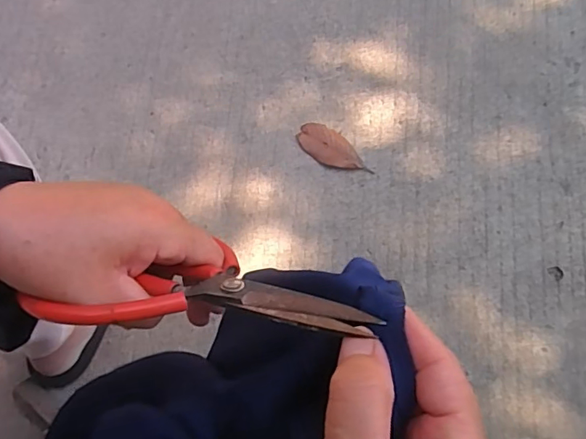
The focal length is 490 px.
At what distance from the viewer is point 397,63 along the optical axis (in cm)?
84.2

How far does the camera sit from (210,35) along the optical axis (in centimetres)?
85.8

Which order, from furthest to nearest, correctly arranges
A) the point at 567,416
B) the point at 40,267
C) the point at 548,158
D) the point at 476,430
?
the point at 548,158 > the point at 567,416 > the point at 40,267 > the point at 476,430

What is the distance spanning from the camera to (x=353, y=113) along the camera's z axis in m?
0.822

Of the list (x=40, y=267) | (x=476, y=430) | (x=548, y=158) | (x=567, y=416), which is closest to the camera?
(x=476, y=430)

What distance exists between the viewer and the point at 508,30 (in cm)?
86.1

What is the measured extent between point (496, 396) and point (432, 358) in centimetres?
60.0

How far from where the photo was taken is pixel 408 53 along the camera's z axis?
2.778 feet

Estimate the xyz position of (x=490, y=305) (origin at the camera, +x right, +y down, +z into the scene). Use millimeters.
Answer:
(297, 129, 749)

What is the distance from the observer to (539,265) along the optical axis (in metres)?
0.761

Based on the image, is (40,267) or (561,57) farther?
(561,57)

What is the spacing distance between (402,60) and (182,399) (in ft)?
2.175

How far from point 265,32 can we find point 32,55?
1.356 ft

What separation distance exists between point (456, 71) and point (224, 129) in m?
0.408

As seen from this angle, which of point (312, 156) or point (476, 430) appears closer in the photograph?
point (476, 430)

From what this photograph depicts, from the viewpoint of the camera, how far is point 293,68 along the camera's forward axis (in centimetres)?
84.6

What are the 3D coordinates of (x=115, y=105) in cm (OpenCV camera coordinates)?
(-30.2, -19.5, 83.5)

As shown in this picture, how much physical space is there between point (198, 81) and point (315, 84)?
0.653ft

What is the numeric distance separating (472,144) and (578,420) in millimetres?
434

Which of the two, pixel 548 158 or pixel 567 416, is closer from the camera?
pixel 567 416

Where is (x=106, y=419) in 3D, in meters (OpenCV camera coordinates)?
(-0.179, 0.191, 0.481)

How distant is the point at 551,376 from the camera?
0.725 m

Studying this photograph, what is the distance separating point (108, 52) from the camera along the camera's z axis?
858mm
